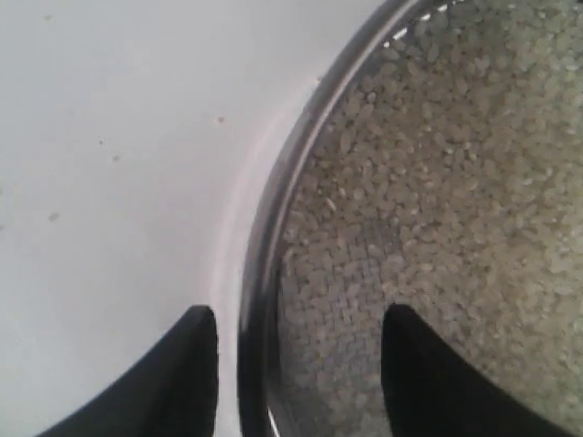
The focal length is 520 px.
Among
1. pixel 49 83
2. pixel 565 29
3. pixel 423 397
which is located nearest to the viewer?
pixel 423 397

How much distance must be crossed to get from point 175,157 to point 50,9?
51mm

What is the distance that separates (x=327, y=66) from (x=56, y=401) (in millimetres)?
121

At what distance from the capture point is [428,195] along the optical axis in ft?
0.51

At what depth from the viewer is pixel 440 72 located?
155 millimetres

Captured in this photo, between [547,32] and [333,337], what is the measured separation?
4.48 inches

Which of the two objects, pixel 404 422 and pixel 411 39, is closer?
pixel 404 422

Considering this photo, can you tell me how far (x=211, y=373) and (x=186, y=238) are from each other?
38 mm

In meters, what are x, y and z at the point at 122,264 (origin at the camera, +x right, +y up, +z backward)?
(-0.047, -0.013, -0.147)

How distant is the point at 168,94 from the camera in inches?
5.84

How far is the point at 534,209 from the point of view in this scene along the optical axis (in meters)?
0.16

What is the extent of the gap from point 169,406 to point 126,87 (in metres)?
0.09

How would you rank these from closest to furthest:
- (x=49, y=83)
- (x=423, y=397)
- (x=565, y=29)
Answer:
(x=423, y=397)
(x=49, y=83)
(x=565, y=29)

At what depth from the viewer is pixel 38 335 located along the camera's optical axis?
142 mm

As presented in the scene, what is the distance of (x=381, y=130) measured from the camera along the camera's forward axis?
0.495 ft

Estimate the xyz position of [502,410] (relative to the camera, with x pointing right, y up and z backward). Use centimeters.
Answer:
(3.0, -2.7, -7.6)

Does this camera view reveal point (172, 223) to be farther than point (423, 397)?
Yes

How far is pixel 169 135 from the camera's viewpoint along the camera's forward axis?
14.9 cm

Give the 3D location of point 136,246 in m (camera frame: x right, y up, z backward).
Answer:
(-0.043, -0.008, -0.147)

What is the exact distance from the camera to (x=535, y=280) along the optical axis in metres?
0.16

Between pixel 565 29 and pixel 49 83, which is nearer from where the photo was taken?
pixel 49 83

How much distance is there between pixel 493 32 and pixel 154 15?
100 millimetres

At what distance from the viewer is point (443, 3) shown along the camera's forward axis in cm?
15.4
